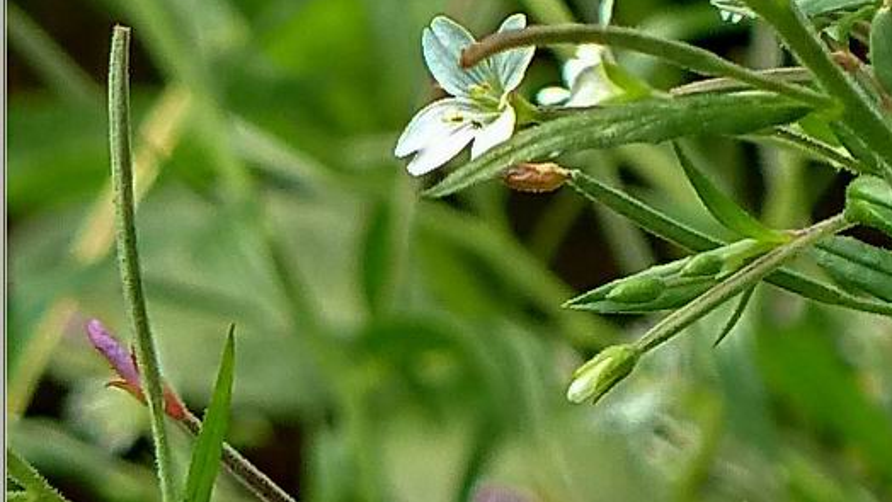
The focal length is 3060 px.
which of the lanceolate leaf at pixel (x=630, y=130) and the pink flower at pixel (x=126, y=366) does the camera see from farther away The pink flower.
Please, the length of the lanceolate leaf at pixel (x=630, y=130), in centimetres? 2.0 centimetres.
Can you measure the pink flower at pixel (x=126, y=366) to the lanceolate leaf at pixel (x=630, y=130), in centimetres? 4.7 centimetres.
